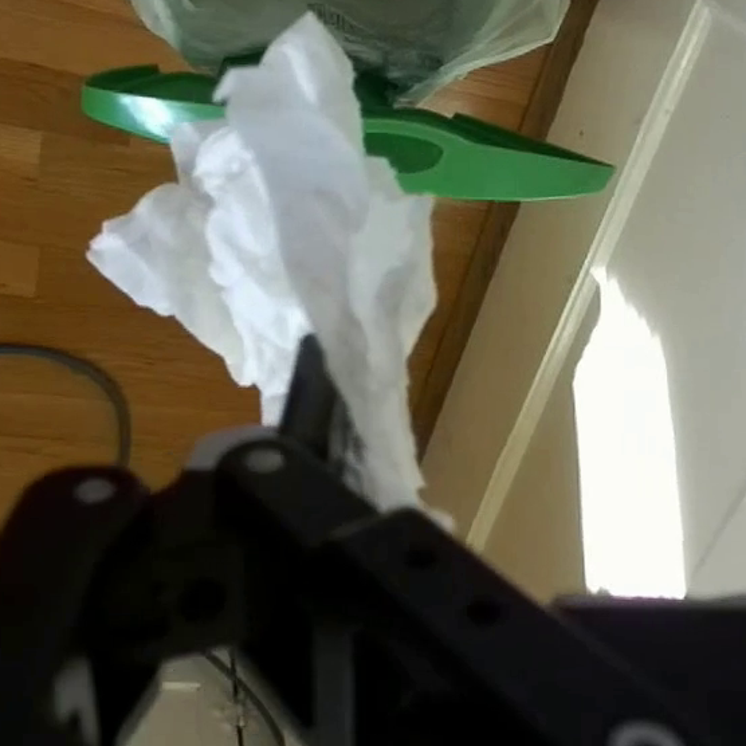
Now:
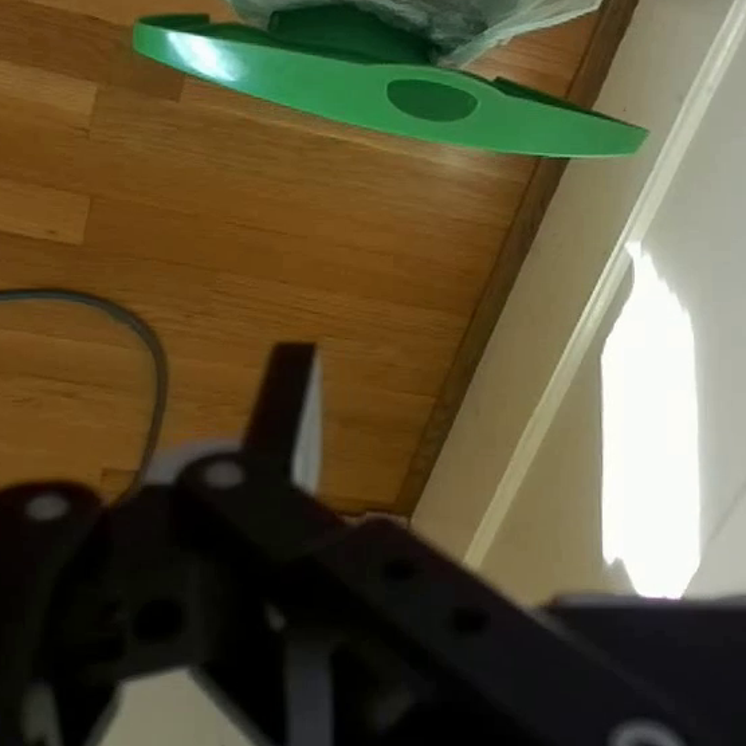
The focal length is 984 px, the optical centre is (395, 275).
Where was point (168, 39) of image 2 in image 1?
[121, 102]
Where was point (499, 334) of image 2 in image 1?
[467, 362]
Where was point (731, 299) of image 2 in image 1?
[702, 324]
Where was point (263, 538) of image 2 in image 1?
on the gripper
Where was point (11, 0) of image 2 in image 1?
out of view
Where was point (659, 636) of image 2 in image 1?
on the gripper
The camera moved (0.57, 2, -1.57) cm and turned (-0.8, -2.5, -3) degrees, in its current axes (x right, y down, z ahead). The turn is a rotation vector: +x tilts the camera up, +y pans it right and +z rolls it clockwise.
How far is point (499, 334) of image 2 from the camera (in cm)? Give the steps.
Same point in image 1: (467, 362)
Lens distortion: small
Corrected for the turn = (467, 362) rotated by (0.8, 2.5, 3) degrees = (506, 353)
Parallax in y = 353 − 334 = 19 px
Pixels from centre = 353 − 275 = 78 px
Depth = (focal length × move down − pixels from centre × move ahead) ÷ parallax = (984 × 2 − 78 × (-1.57)) ÷ 19 = (1968 − (-122.46)) ÷ 19 = 2090.46 ÷ 19 = 110.0 cm
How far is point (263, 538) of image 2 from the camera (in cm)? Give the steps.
Same point in image 1: it moves with the camera, so can't triangulate
Depth by eye ≈ 10.1 cm
